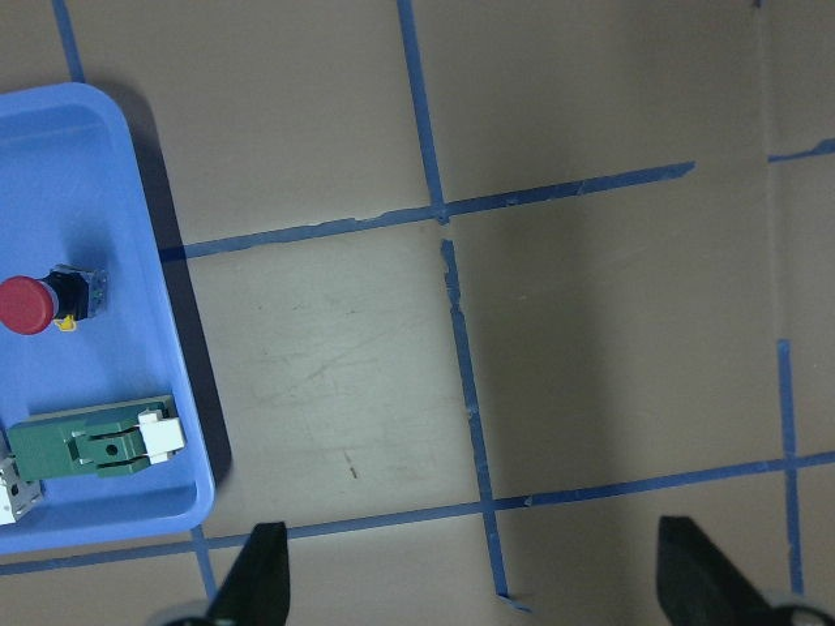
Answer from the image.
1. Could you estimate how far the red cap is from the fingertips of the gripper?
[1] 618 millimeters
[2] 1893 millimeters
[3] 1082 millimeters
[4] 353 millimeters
[4]
